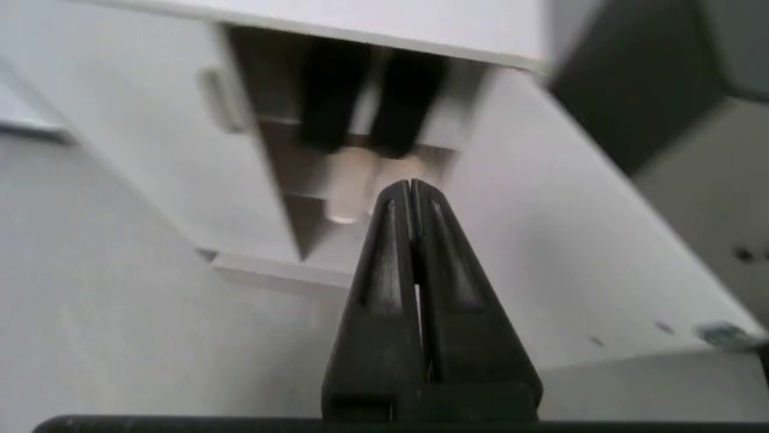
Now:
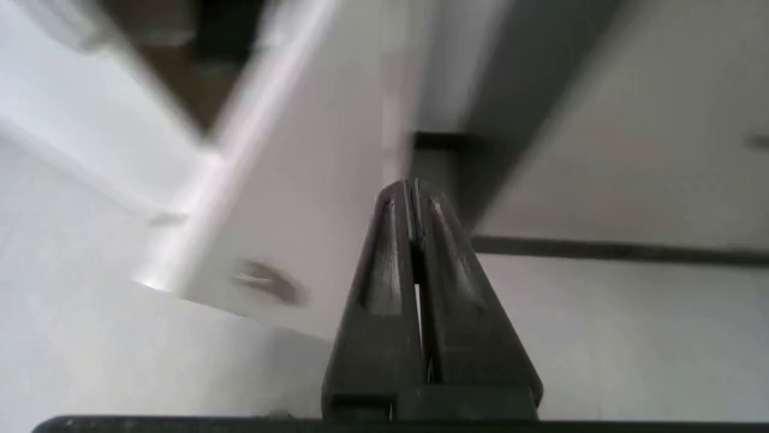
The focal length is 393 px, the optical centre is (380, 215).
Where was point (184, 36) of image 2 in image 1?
[293, 123]
